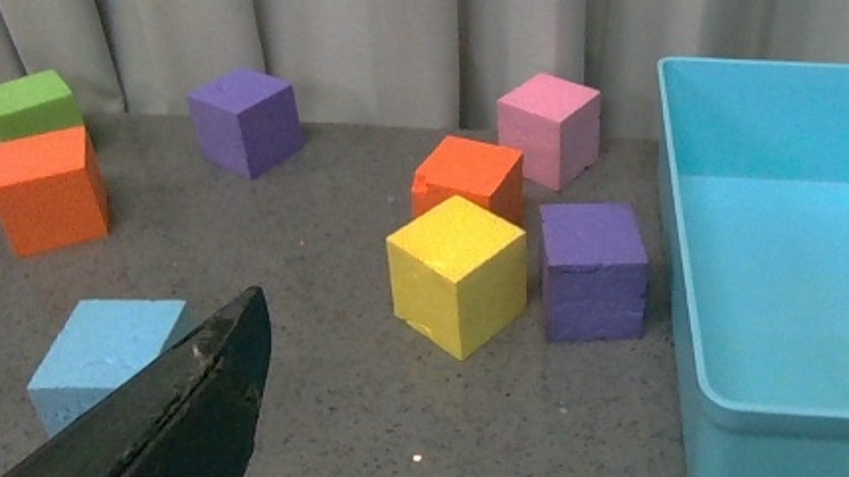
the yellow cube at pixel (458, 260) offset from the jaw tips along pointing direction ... 27.5 cm.
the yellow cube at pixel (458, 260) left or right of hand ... Left.
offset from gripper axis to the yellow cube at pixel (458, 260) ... Left 4.0 cm and down 21.7 cm.
